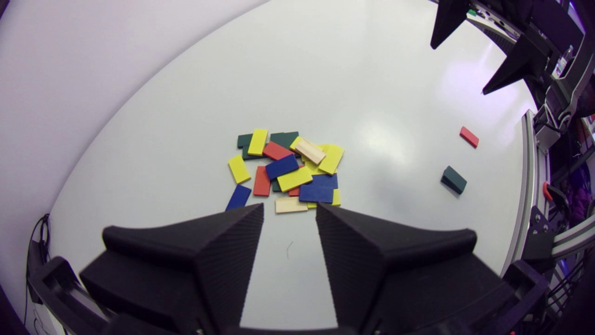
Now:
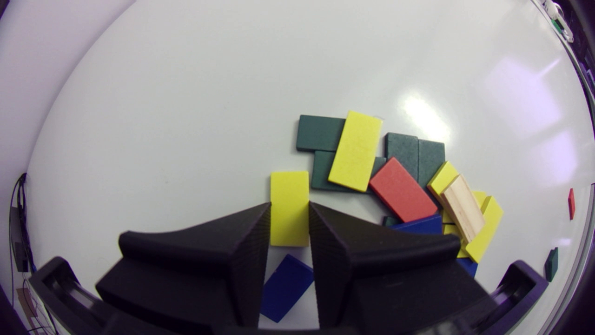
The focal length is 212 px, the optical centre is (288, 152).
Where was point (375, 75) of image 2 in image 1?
[268, 114]
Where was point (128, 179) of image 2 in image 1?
[164, 178]
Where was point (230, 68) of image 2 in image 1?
[209, 124]
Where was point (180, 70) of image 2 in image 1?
[186, 128]
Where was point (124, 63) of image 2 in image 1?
[149, 127]
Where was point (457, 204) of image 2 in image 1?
[304, 150]
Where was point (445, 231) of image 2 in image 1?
[304, 164]
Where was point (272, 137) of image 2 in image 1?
[228, 146]
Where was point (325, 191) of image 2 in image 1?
[249, 160]
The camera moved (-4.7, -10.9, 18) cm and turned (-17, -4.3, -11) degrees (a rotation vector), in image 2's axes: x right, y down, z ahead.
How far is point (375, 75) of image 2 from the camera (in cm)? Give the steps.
In image 1: (268, 114)
Lens distortion: too large to triangulate
Depth ≈ 13.0 cm
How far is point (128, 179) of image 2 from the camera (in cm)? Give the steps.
In image 1: (164, 178)
Lens distortion: too large to triangulate
Depth ≈ 13.6 cm
